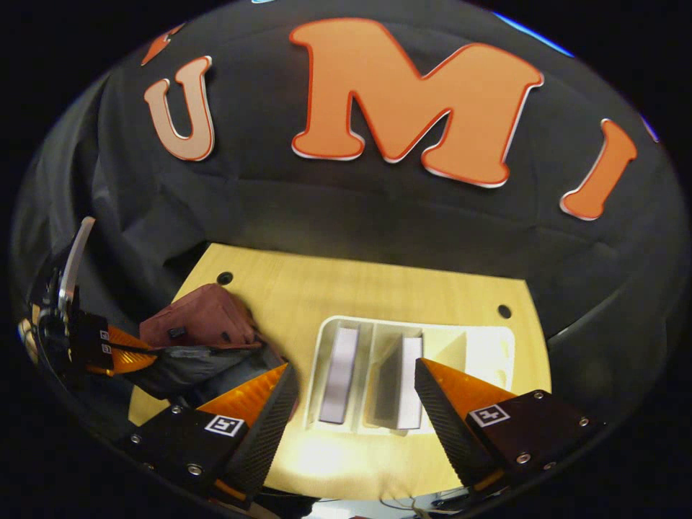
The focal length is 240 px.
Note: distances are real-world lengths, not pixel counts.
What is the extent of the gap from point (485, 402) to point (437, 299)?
0.58 m

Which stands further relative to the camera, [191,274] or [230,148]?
[191,274]

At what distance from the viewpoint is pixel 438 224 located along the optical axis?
45.4cm

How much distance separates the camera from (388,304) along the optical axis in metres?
0.60

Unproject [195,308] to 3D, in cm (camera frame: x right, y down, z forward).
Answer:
(-33.0, 12.1, 41.9)

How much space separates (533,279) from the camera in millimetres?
569

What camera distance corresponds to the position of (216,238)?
63.8 centimetres

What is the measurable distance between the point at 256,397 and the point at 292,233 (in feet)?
1.71

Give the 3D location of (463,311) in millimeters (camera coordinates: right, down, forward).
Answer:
(333, 164, 581)

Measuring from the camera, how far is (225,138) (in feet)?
1.09

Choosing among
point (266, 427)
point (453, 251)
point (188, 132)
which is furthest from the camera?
point (453, 251)

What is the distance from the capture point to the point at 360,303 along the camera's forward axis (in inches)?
23.51

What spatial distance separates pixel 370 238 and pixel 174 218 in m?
0.59

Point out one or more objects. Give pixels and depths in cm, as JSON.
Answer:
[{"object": "bookshelf", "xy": [502, 345], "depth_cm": 31.8}]

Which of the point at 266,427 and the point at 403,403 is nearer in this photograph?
the point at 266,427

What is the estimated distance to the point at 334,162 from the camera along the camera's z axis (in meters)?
0.36

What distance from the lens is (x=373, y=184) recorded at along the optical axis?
39.2 cm

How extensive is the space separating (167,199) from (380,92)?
0.61 m
